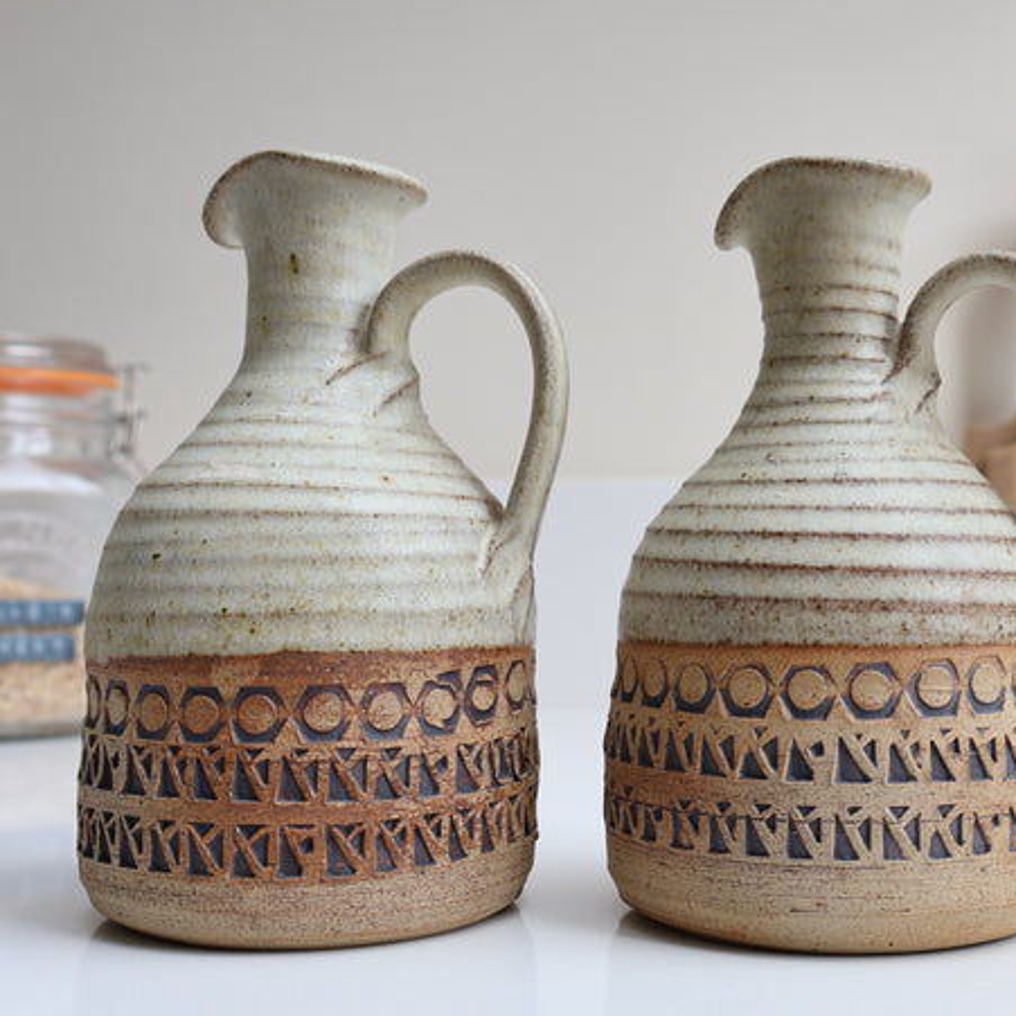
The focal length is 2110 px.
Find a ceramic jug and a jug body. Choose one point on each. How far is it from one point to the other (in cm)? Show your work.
Ceramic jug: pixel (323, 607), depth ≈ 52.2 cm
Jug body: pixel (850, 620), depth ≈ 51.5 cm
Difference in the image plane ≈ 13.0 cm
Depth difference = 52.2 - 51.5 = 0.7 cm
Distance = √(difference in the image plane² + depth difference²) = √(13.0² + 0.7²) = 13.0 cm
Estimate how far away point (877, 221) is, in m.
0.550
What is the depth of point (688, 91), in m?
1.075
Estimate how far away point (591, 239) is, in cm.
106.5
